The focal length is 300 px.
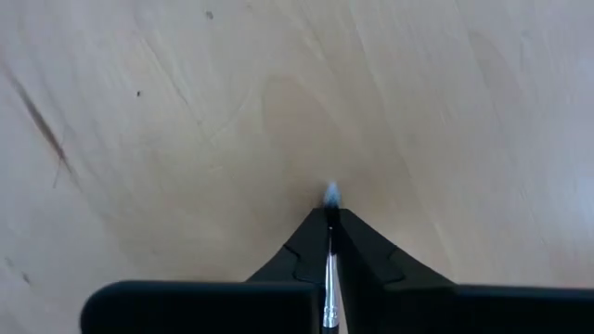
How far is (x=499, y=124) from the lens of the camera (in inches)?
3.49

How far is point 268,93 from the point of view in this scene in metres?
0.083

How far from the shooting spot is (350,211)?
0.096 meters

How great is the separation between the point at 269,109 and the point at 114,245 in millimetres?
64

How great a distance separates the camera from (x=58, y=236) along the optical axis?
3.59 inches

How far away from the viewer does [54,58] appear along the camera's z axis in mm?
78

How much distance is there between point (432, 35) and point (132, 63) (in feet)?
0.266

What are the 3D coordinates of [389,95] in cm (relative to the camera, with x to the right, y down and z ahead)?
(2.5, -2.1, 8.5)

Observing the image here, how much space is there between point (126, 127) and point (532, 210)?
128mm

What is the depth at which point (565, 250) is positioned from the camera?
0.334 feet

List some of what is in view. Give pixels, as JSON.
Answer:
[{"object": "thin paintbrush", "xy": [329, 277]}]

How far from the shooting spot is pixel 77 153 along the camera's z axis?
0.278 feet

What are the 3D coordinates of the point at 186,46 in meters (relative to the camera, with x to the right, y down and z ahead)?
(-0.030, -0.032, 0.079)

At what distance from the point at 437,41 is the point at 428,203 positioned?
4.8 centimetres

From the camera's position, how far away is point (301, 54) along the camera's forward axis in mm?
81
